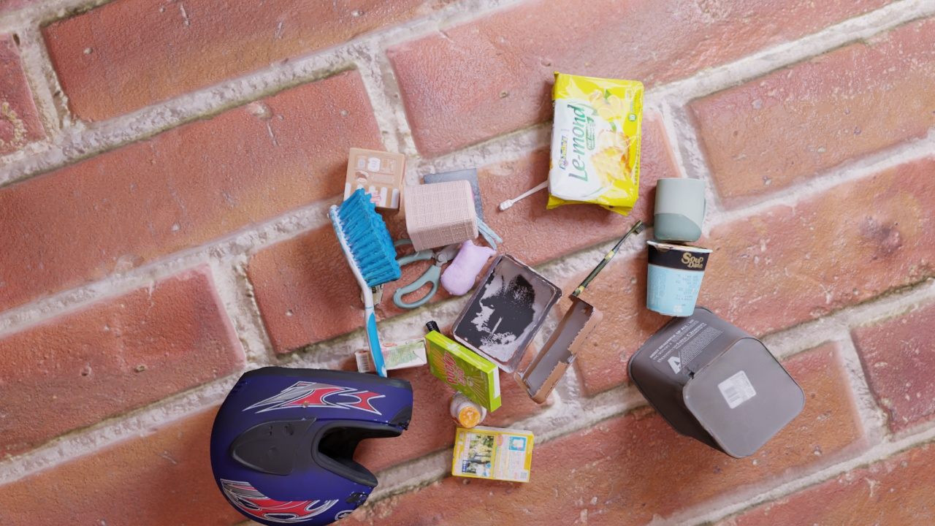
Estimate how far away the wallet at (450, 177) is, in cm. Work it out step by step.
Edge pixels: (424, 183), (479, 183)
Real size ≈ 9.7 cm
Size in the image = 479 - 424 = 55 px
Focal length ≈ 670 px
Distance = focal length × real size / size in the image = 670 × 9.7 / 55 = 118.2 cm
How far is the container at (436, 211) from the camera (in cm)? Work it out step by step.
Edge pixels: (405, 219), (475, 208)
Real size ≈ 11.8 cm
Size in the image = √((475 - 405)² + (219 - 208)²) = 71 px
Distance = focal length × real size / size in the image = 670 × 11.8 / 71 = 111.4 cm
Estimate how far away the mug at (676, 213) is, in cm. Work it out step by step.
Edge pixels: (679, 177), (679, 242)
Real size ≈ 11.4 cm
Size in the image = 242 - 177 = 65 px
Distance = focal length × real size / size in the image = 670 × 11.4 / 65 = 117.5 cm
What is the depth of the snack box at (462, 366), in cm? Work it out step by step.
Edge pixels: (425, 344), (500, 393)
Real size ≈ 15.2 cm
Size in the image = √((500 - 425)² + (393 - 344)²) = 90 px
Distance = focal length × real size / size in the image = 670 × 15.2 / 90 = 113.2 cm
